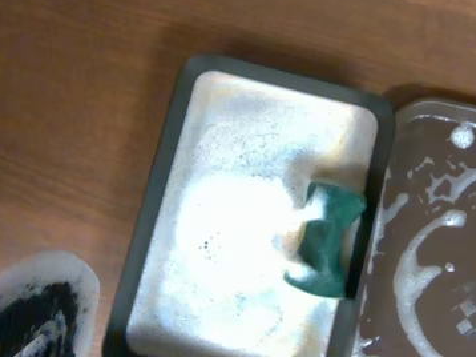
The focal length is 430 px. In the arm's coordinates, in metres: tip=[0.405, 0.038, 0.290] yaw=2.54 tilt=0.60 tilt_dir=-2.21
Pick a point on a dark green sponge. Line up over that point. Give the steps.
Dark green sponge: at (342, 201)
Spot straight below the gripper: (287, 212)
Offset right in the image ≈ 0.045 m
Offset up in the image ≈ 0.010 m
Image right, in the arm's axes = (cos(yaw), sin(yaw)) = (cos(2.54), sin(2.54)) = (-0.824, 0.566)
Image up, in the arm's axes = (-sin(yaw), cos(yaw)) = (-0.566, -0.824)
Move = offset right · image right + offset up · image up = 0.045 · (-0.824, 0.566) + 0.010 · (-0.566, -0.824) = (-0.043, 0.017) m
Goal = tip + move = (0.405, 0.038) + (-0.043, 0.017) = (0.362, 0.055) m
Distance to move = √((-0.043)² + 0.017²) = 0.046 m
Already lined up (within 0.02 m)? 0.046 ≥ 0.02, so no
